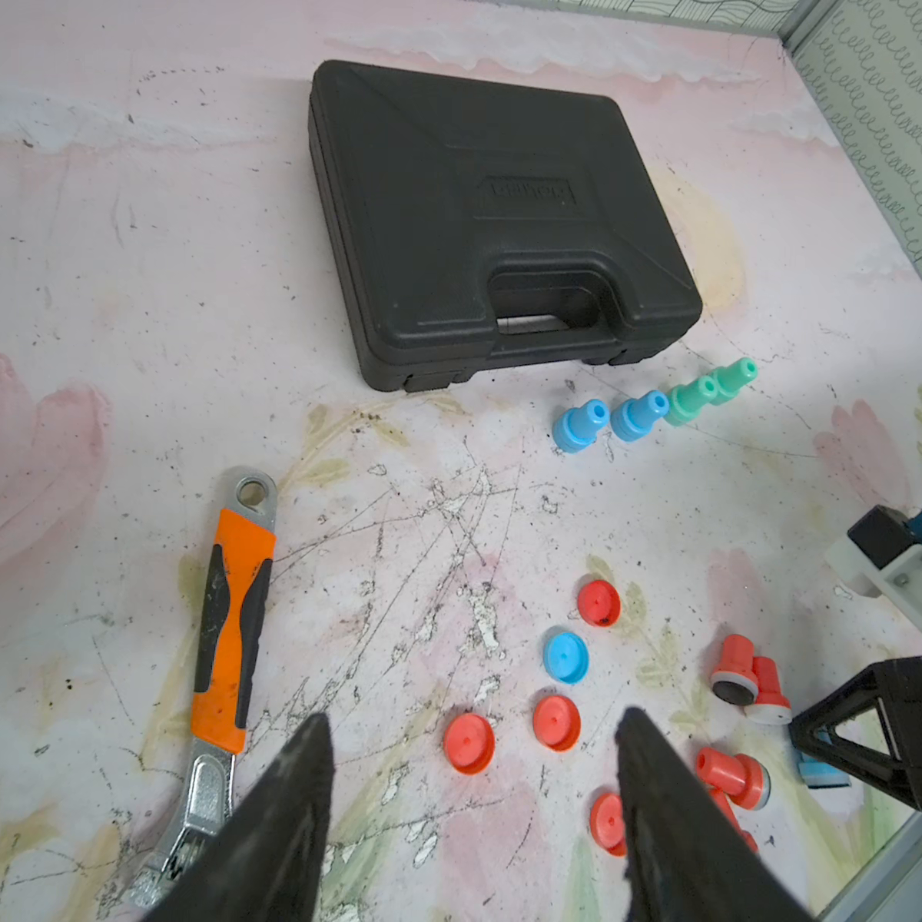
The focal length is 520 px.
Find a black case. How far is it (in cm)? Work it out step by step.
Position in the image: (504, 241)
Opposite edges: (486, 81), (524, 364)
Size in the image = sqrt((524 - 486)^2 + (364 - 81)^2) = 286 px
Real size ≈ 18.4 cm
Depth = focal length * real size / size in the image = 520 * 18.4 / 286 = 33.5 cm
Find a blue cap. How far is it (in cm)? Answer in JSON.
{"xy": [565, 658], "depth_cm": 30.3}
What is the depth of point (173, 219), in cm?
31.0
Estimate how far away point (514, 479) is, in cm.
33.3
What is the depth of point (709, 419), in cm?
40.9
